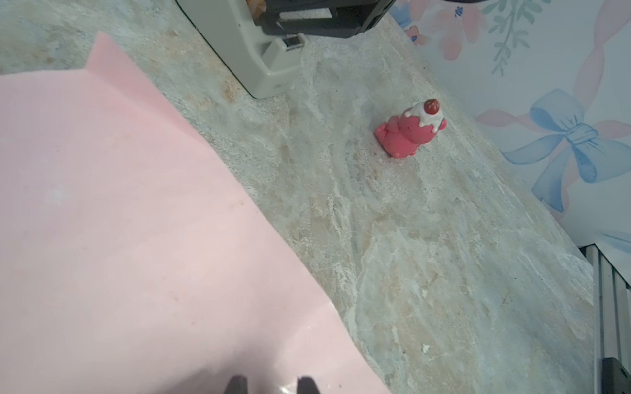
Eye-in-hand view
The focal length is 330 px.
In camera coordinates, the spot at (x=608, y=376) has a depth of 38.5 centimeters.
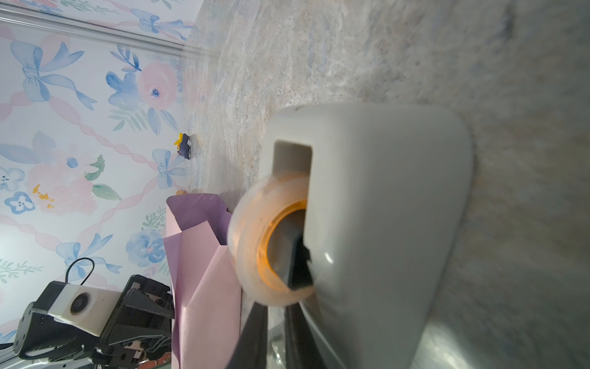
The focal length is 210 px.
In camera coordinates, the spot at (x=435, y=317) has a depth of 8.4 centimeters.
